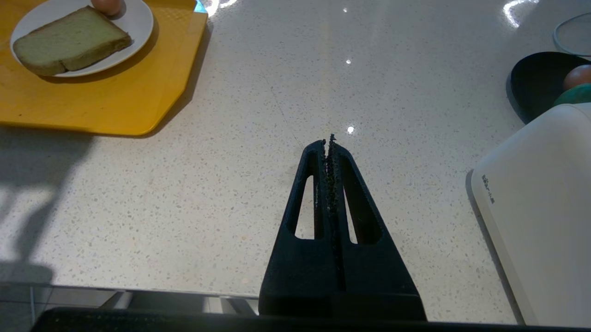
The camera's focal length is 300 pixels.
Operator: What's the camera depth reading for point (x=31, y=84) (metres)?
Robot: 0.408 m.
Operator: What's the camera depth reading for the white appliance at (x=539, y=207) (metres)?
Robot: 0.264 m.
Operator: What's the camera depth reading for point (x=199, y=259) (metres)?
Robot: 0.314 m.
